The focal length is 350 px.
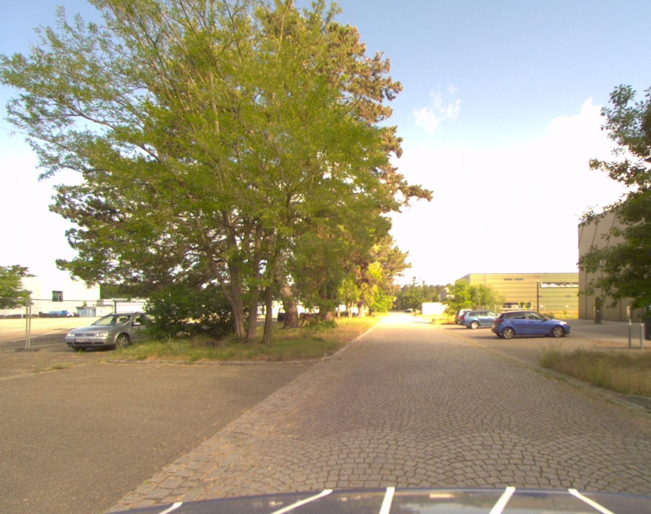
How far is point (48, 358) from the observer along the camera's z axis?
45.6 ft

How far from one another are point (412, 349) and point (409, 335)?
280 inches

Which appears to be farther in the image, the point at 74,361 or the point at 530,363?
the point at 74,361

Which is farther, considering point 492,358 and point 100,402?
point 492,358

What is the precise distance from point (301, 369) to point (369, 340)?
8.38 metres

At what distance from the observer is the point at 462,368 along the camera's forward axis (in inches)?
354

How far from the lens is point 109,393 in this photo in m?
7.83

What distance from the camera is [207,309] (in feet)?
44.4

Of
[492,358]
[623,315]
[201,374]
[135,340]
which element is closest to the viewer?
[201,374]

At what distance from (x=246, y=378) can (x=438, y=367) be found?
507 cm

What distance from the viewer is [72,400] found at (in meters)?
7.38

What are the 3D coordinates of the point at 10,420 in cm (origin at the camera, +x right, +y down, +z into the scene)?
(-474, 258, 614)

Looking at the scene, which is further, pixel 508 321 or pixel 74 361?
pixel 508 321

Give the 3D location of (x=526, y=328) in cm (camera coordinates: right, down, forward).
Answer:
(1046, 366, 1660)

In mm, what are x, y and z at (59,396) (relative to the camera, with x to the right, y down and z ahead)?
(-5109, 2827, 7750)

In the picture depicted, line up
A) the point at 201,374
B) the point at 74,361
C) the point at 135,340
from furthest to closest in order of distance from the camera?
1. the point at 135,340
2. the point at 74,361
3. the point at 201,374

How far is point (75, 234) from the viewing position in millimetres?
18906

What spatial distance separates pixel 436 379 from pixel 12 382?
10329 millimetres

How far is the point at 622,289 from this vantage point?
22.0 feet

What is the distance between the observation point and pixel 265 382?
8.46 metres

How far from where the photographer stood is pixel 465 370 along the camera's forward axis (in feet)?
28.7

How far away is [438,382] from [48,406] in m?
7.27

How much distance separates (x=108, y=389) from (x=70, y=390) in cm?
71
